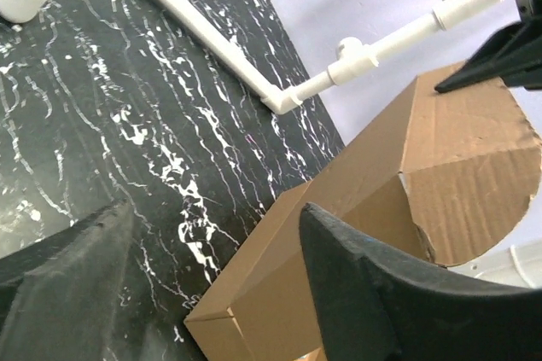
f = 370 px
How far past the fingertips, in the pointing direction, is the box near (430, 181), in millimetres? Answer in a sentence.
To be level with the box near (430, 181), the gripper must still advance 26 mm.
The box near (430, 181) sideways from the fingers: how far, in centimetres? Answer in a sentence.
To line the gripper up with the box near (430, 181), it needs to move 10.5 cm to the right.
